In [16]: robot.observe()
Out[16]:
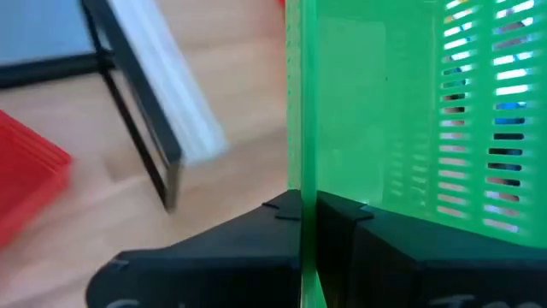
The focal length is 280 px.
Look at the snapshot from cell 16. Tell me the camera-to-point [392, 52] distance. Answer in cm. 18.4 cm
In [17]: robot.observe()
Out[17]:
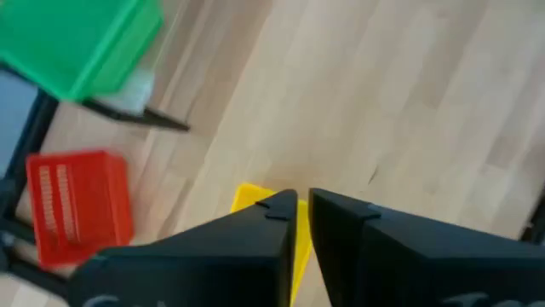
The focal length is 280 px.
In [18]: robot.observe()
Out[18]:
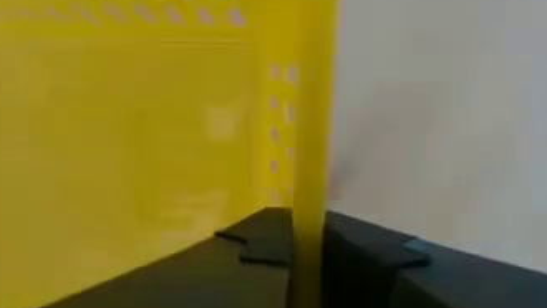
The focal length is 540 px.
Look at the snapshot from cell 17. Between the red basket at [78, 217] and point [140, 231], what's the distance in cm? 9.2 cm
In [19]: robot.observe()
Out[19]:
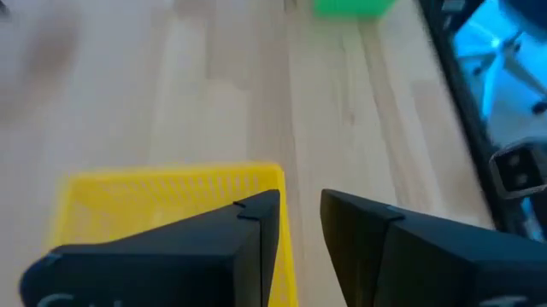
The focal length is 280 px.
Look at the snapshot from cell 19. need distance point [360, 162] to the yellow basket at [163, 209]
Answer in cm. 20.2 cm
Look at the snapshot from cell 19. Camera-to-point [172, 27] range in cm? 34.8 cm
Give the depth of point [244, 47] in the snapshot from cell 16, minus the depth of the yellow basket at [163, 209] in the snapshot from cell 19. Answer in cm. 21.0 cm
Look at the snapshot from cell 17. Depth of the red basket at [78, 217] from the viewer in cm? 41.0 cm
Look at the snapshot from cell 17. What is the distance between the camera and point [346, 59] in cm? 41.3 cm
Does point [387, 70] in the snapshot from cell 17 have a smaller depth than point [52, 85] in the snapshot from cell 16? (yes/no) no
